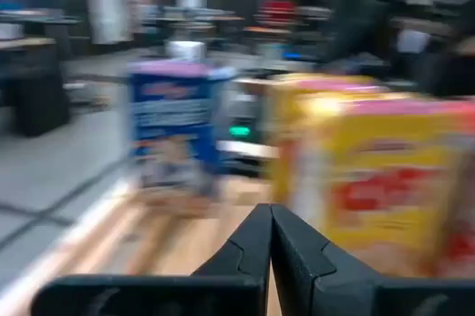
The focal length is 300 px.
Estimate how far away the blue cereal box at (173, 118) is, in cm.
24.8
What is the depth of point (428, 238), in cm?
17.7
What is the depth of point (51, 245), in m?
1.59
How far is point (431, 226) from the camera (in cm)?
17.4
